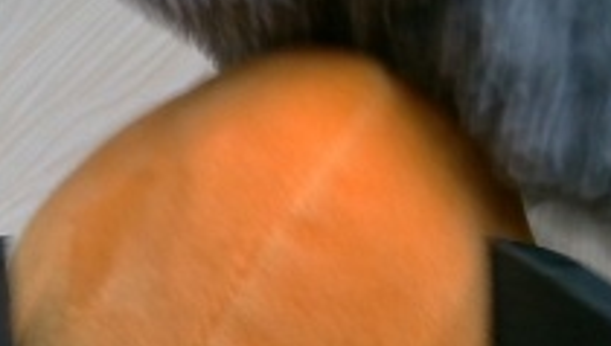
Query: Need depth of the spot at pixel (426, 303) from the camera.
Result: 8.9 centimetres
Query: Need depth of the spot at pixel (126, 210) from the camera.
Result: 9.5 centimetres
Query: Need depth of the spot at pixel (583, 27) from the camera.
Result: 10.5 centimetres
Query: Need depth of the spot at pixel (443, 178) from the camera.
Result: 10.1 centimetres
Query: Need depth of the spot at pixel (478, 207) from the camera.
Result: 10.1 centimetres
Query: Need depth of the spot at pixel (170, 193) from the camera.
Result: 10.0 centimetres
